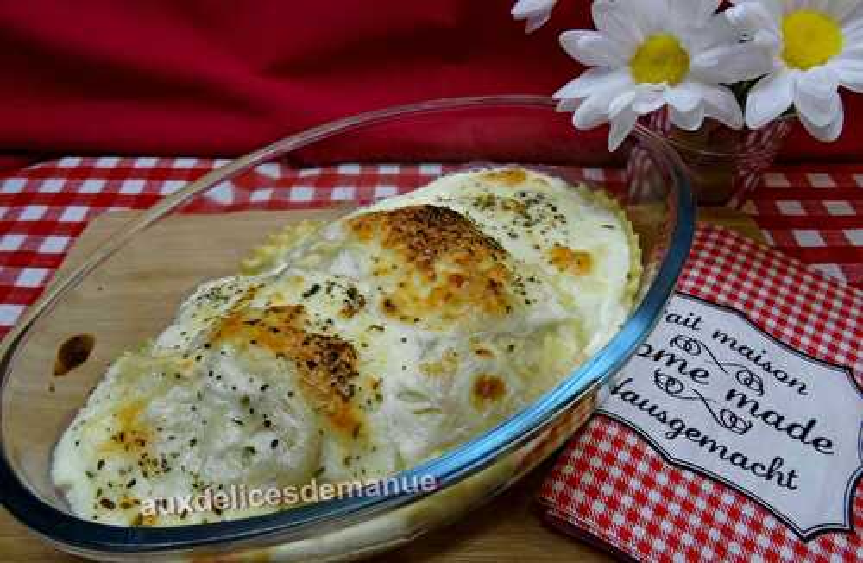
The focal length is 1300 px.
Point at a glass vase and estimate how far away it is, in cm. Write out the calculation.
Location: (724, 156)
Edge pixels: (648, 126), (772, 161)
Apparent size = sqrt((772 - 648)**2 + (161 - 126)**2) = 129 px
Actual size ~ 6.0 cm
Depth = focal length * actual size / apparent size = 1300 * 6.0 / 129 = 60.5 cm
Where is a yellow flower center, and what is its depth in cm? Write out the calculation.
Location: (810, 38)
Edge pixels: (782, 49), (841, 30)
Apparent size = sqrt((841 - 782)**2 + (49 - 30)**2) = 62 px
Actual size ~ 2.4 cm
Depth = focal length * actual size / apparent size = 1300 * 2.4 / 62 = 50.3 cm
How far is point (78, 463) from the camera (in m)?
0.466
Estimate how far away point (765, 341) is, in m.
0.535
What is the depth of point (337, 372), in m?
0.454
